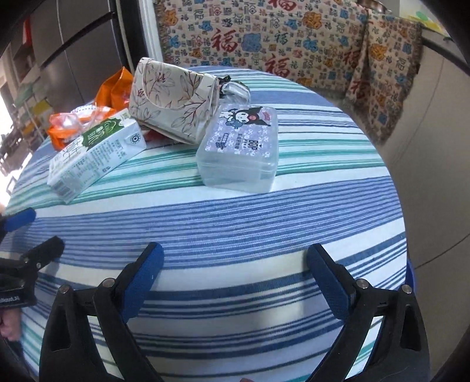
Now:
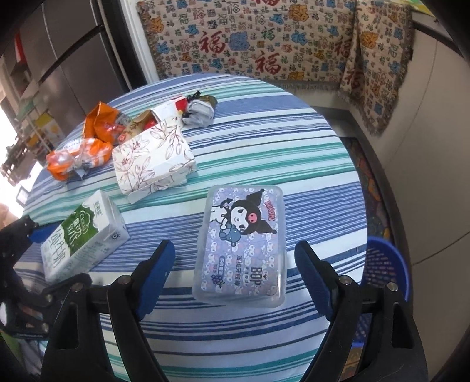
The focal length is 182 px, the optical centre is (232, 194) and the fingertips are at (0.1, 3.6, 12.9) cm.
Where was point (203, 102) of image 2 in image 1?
[239, 85]
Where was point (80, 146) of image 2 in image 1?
[92, 113]
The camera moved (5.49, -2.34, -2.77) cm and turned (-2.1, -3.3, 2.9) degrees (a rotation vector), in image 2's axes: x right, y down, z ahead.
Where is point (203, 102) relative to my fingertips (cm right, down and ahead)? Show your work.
In image 1: (239, 85)
Lens distortion: too large to triangulate
Estimated depth ≈ 22.6 cm
Right of the camera ≈ -4.1 cm
Down from the camera ≈ -12.7 cm
Offset = (right, down, depth) - fingertips = (-4.1, -12.7, 22.6) - (0.1, 3.6, 12.9) = (-4.2, -16.3, 9.7) cm
Between the fingers? no
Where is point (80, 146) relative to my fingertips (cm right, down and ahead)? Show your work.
In image 1: (92, 113)
Lens distortion: too large to triangulate
Estimated depth ≈ 18.2 cm
Right of the camera ≈ -21.6 cm
Down from the camera ≈ -6.8 cm
Offset = (right, down, depth) - fingertips = (-21.6, -6.8, 18.2) - (0.1, 3.6, 12.9) = (-21.7, -10.4, 5.3) cm
Between the fingers? no
